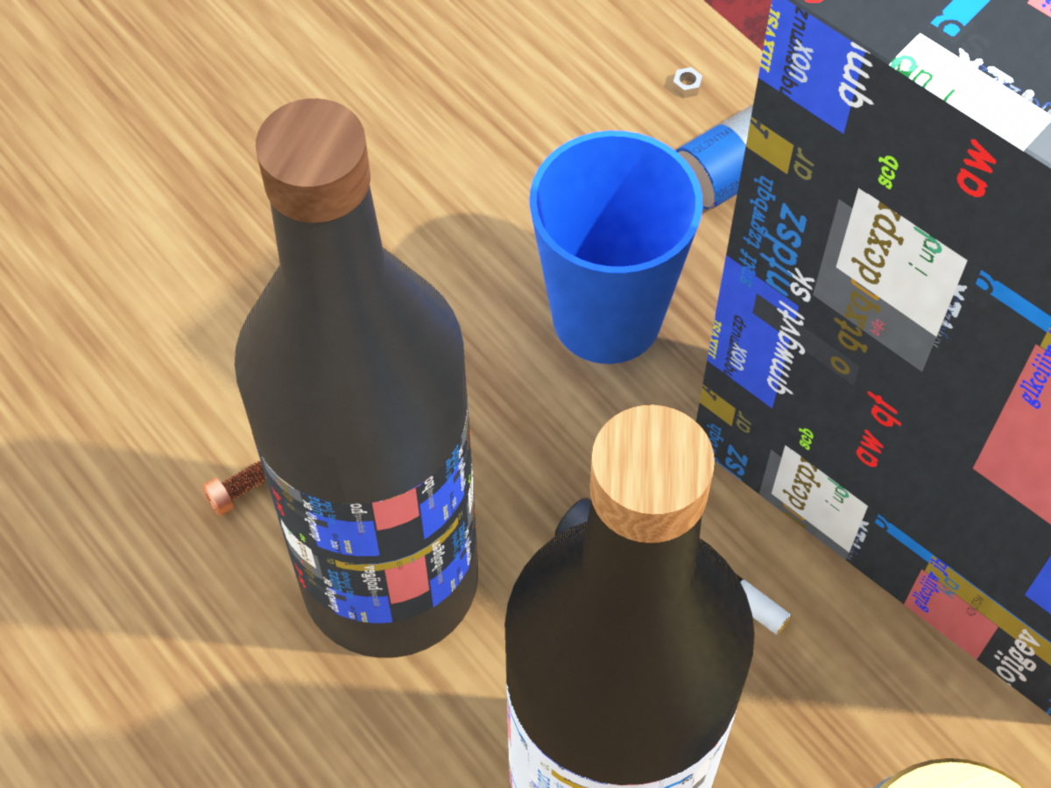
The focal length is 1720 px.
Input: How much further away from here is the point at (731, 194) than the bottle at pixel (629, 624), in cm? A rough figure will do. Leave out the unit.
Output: 34
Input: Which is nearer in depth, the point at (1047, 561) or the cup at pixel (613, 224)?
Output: point at (1047, 561)
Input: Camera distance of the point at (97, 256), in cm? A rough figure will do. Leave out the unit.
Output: 81
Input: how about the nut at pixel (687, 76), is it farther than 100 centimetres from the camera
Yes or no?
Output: no
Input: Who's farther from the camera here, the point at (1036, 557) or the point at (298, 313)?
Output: point at (1036, 557)
